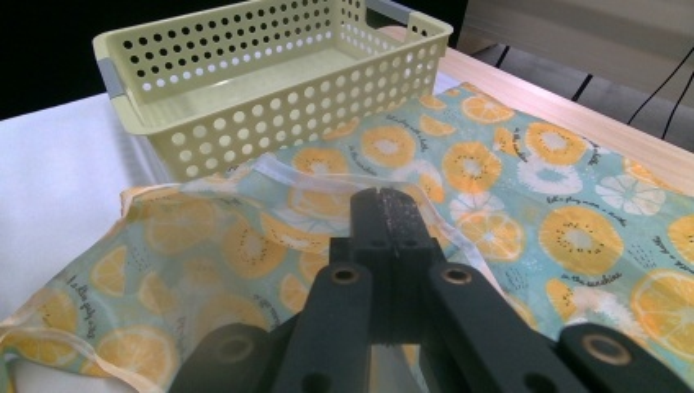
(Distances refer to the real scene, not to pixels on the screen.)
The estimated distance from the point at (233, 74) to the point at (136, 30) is 10.9 centimetres.
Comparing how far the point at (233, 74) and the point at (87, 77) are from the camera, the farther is the point at (87, 77).
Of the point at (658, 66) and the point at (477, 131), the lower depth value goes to the point at (477, 131).
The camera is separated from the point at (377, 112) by 34.0 centimetres.
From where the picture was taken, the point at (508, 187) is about 27.8 centimetres away.
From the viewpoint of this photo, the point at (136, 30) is 36.2 centimetres away.
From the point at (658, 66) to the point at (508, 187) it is 122.4 centimetres.
